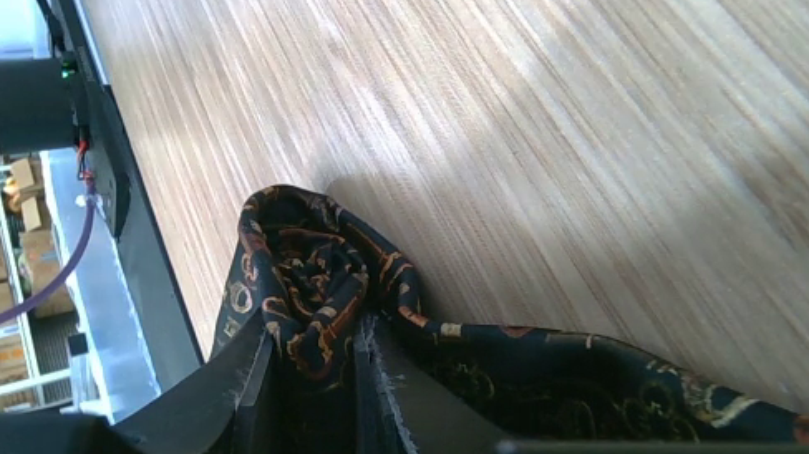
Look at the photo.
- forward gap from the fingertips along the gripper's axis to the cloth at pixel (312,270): 0.3 inches
